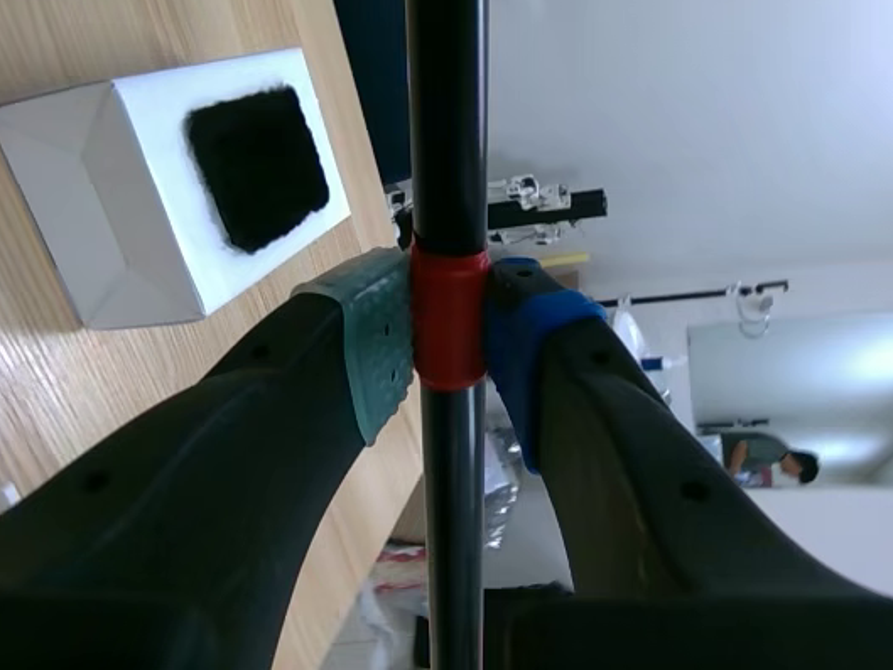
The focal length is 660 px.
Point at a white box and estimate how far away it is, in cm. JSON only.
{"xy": [98, 154], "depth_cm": 29.2}
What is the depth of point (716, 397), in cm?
248.7
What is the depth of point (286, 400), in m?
0.081
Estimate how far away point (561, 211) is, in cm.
194.4
